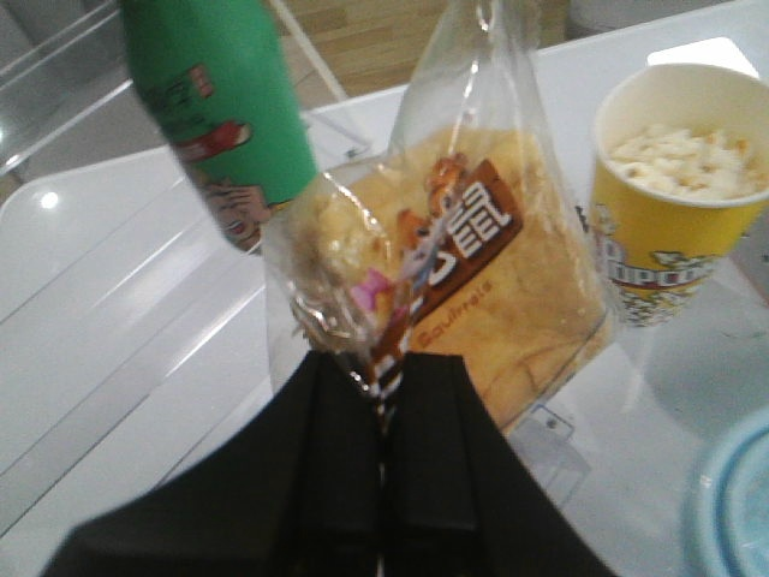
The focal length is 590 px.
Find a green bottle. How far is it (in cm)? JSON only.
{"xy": [207, 65], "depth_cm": 23.5}
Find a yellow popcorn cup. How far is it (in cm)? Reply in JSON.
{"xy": [663, 243], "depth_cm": 36.8}
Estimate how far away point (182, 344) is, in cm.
54.2
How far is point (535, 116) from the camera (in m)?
0.152
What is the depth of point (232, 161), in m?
0.270
